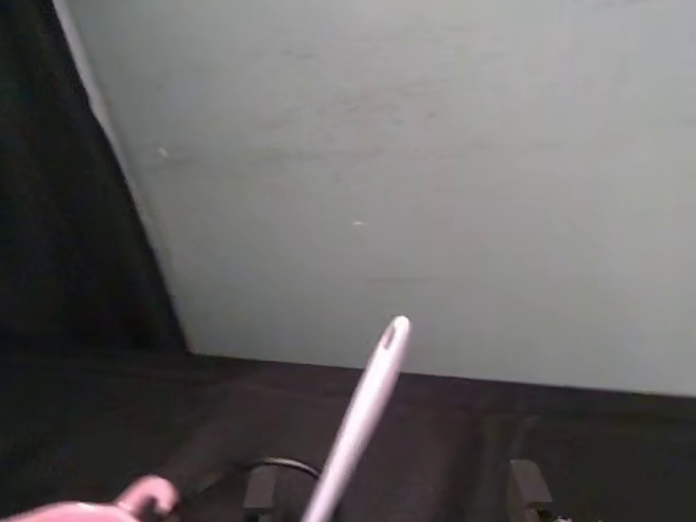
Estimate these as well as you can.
Camera-to-point at [551, 403] range?
A) 43 centimetres B) 22 centimetres C) 161 centimetres D) 83 centimetres
A
The point at [5, 420] closer than the point at [240, 36]?
A) Yes B) No
A
How much is the distance from the point at [240, 36] to the point at [153, 5]?
A) 2 centimetres B) 8 centimetres C) 15 centimetres D) 4 centimetres
C
What's farther from the viewpoint: the point at [472, 331] or the point at [551, 36]?
A) the point at [551, 36] B) the point at [472, 331]
B
